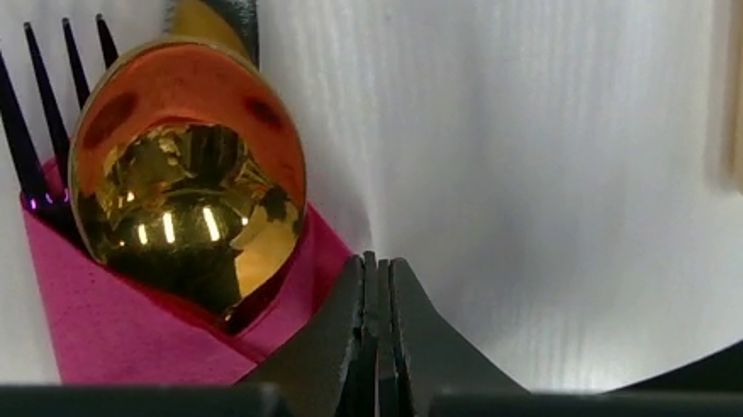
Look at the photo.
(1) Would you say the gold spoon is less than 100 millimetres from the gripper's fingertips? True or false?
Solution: true
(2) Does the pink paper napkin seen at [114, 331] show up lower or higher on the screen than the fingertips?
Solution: lower
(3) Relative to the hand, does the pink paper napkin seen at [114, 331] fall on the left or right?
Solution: left
